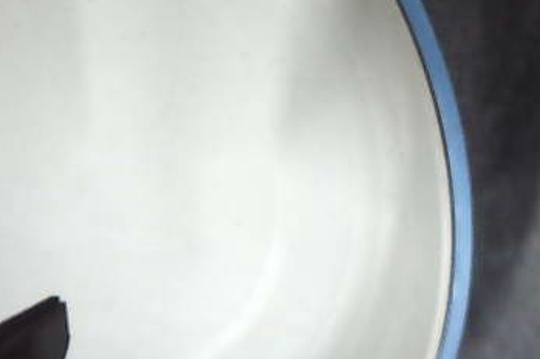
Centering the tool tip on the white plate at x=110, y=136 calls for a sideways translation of 5.7 cm left.
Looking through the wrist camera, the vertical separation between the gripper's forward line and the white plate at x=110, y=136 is 0.8 cm up.
